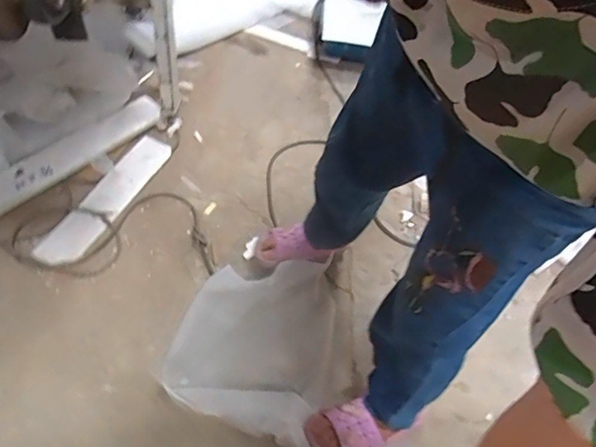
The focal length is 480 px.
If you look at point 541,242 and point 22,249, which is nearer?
point 541,242

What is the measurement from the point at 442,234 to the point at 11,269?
1.027 meters

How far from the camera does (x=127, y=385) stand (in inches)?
39.19

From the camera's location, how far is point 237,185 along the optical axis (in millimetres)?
1433

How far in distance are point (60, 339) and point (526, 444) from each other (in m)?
0.955

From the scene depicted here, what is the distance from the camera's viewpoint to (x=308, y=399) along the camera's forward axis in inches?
39.49

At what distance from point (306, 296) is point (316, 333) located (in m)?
0.095

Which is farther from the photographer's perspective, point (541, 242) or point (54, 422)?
point (54, 422)

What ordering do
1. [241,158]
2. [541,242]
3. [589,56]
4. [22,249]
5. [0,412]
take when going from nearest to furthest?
[589,56], [541,242], [0,412], [22,249], [241,158]

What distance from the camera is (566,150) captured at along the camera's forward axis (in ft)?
0.821

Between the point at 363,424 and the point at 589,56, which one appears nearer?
the point at 589,56

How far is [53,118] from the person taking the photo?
131.1 cm

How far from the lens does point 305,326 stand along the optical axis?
112.0 centimetres

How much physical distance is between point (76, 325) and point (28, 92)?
712 mm

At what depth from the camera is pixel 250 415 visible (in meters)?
0.952

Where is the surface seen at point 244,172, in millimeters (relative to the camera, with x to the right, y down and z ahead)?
(-170, -159, 1479)

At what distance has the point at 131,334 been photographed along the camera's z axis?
3.488 ft

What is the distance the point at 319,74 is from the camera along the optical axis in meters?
1.791

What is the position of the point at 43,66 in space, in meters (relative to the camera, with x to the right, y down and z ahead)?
(-0.788, -0.486, 1.416)

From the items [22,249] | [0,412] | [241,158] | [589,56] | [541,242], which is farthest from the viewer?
[241,158]

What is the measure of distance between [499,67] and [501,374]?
98.8cm

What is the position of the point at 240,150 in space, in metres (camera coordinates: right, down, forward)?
(-0.187, -0.237, 1.532)

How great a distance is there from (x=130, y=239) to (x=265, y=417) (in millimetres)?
574
